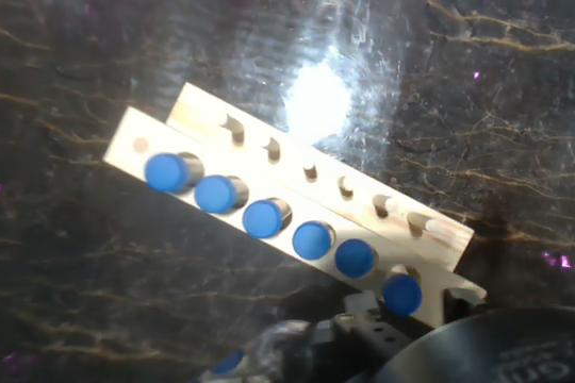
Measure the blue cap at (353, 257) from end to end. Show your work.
Physical size ≈ 2.1 cm
Endpoints: (340, 244), (367, 271)
Apparent size = √((367 - 340)² + (271 - 244)²) = 38 px
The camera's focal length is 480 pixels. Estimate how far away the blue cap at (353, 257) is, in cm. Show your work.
Depth = focal length × physical size / apparent size = 480 × 2.1 / 38 = 26.5 cm
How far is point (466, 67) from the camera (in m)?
0.360
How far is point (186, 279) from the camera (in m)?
0.370
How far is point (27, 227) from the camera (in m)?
0.366
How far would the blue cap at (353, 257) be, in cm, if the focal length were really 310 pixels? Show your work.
Depth = focal length × physical size / apparent size = 310 × 2.1 / 38 = 17.1 cm
